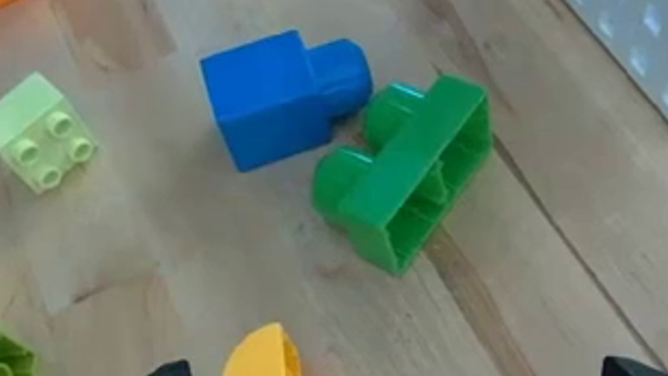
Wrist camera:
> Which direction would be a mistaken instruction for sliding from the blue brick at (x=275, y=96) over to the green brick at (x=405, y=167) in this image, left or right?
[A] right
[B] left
[B] left
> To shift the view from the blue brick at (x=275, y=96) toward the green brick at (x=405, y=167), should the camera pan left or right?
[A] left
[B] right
[B] right
